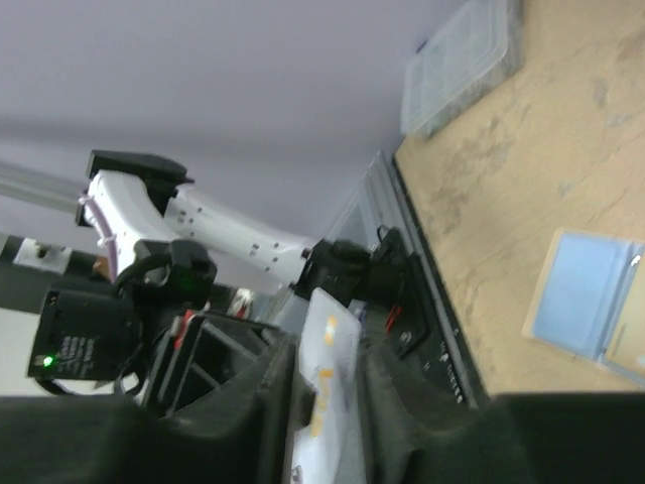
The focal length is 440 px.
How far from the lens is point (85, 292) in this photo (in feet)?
0.943

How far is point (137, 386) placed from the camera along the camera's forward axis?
28.7cm

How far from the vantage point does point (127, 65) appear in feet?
2.193

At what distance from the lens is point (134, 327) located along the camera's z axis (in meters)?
0.290

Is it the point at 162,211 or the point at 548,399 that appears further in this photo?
the point at 162,211

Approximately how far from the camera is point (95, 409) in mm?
34

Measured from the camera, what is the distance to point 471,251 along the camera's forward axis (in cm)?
51.1

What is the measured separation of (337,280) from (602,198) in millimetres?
298

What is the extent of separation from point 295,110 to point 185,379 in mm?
597

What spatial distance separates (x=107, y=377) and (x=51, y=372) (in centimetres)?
3.1

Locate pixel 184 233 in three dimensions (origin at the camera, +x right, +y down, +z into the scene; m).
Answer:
(-0.176, -0.011, 0.566)

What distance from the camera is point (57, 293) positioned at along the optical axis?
275 mm

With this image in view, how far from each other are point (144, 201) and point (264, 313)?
780mm

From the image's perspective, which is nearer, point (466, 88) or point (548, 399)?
point (548, 399)

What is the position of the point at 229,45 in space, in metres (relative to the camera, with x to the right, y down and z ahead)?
(-0.139, -0.293, 0.659)

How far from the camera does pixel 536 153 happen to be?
0.453 meters

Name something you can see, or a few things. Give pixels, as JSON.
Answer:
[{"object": "card", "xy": [334, 328]}, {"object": "clear organiser box", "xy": [464, 62]}]
